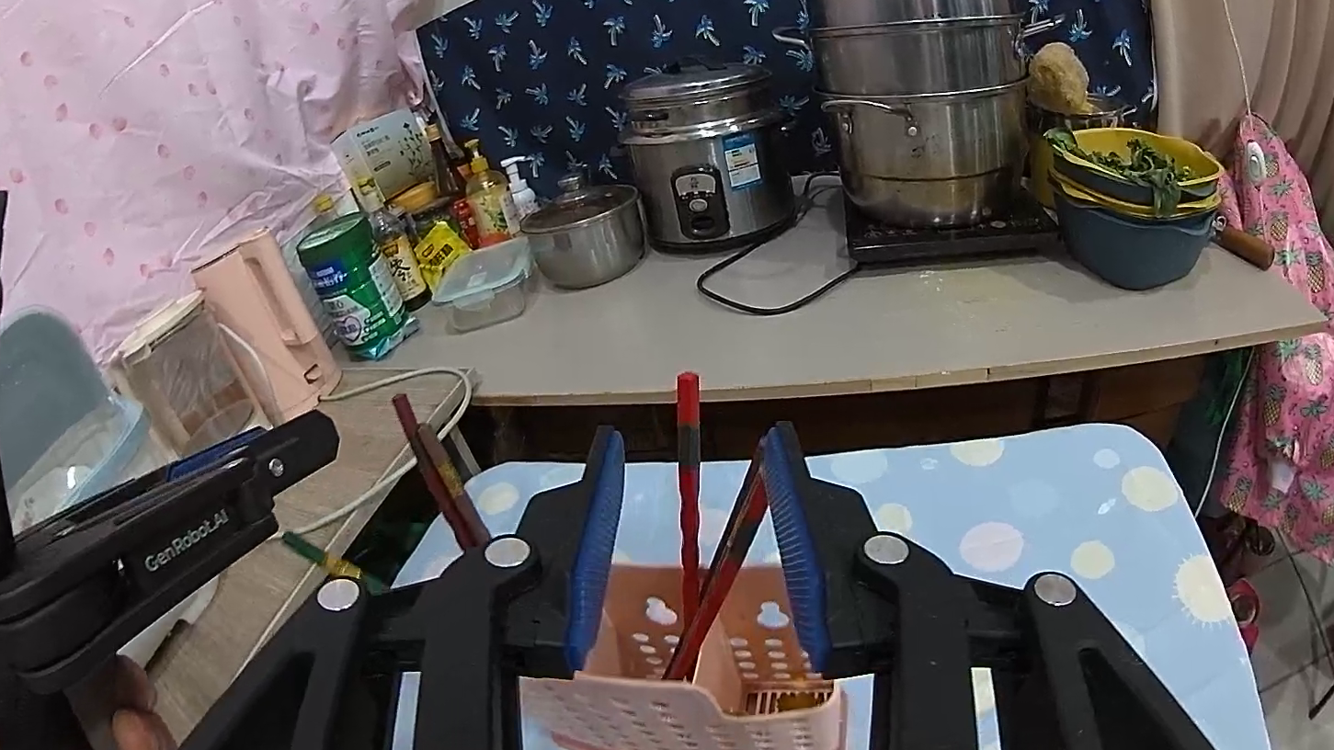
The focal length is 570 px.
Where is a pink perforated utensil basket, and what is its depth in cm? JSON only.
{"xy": [718, 724], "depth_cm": 20.5}
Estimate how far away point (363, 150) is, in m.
0.937
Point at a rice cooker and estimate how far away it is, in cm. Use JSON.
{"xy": [702, 131], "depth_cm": 75.2}
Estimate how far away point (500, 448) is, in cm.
75.1
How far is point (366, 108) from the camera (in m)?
0.965
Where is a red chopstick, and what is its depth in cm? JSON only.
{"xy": [688, 389], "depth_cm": 22.2}
